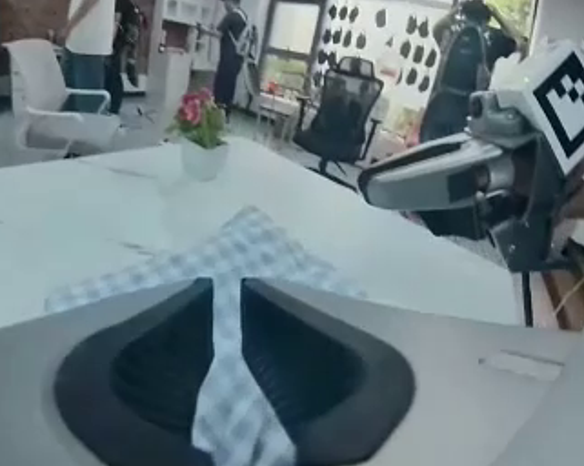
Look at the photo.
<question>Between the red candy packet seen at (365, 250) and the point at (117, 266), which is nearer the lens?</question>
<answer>Red candy packet not found.</answer>
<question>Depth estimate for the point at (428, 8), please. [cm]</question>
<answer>253</answer>
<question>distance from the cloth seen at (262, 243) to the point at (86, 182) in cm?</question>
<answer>29</answer>
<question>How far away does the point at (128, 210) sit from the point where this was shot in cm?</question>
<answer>34</answer>
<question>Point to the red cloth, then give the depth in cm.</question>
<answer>Not found.</answer>
